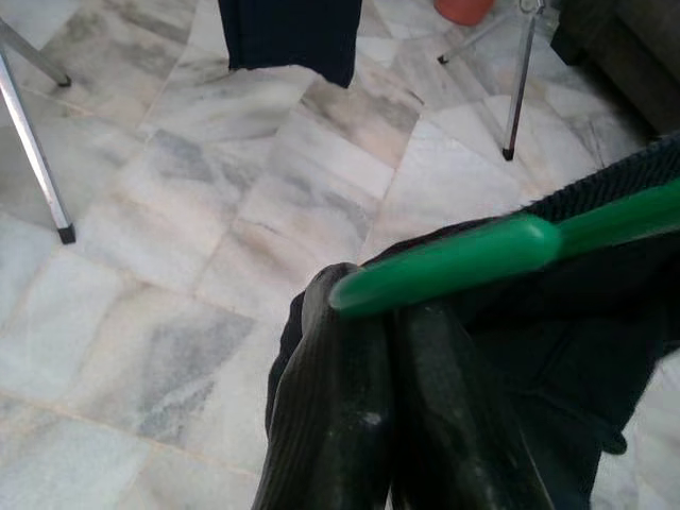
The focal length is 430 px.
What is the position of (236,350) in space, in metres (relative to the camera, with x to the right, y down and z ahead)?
(-0.197, 0.173, 0.769)

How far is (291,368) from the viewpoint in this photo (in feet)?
0.21

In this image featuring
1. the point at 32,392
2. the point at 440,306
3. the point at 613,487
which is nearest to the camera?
the point at 440,306

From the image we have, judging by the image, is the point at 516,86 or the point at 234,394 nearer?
the point at 234,394

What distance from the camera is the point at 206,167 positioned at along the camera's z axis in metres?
0.96

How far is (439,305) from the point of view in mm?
64

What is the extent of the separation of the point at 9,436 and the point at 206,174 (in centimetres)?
57.8

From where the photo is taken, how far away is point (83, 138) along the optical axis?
0.93m

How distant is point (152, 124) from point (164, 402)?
0.63m

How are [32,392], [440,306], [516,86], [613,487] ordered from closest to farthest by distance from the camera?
1. [440,306]
2. [32,392]
3. [613,487]
4. [516,86]

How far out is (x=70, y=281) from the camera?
0.77 m

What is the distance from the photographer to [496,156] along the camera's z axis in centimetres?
117.3

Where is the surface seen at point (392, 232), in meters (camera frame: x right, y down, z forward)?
(0.105, -0.049, 0.970)

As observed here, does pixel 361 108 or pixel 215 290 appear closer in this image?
pixel 215 290

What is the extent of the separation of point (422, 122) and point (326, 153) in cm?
31.2

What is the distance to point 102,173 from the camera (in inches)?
35.22

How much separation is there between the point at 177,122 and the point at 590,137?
3.886ft

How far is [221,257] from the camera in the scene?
0.85 meters

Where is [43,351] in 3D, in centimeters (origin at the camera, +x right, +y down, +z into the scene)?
(-50.1, 16.1, 70.2)

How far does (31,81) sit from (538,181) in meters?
1.27

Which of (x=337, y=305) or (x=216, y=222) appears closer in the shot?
(x=337, y=305)

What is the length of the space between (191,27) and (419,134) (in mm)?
705

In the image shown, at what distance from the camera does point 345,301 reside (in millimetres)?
67
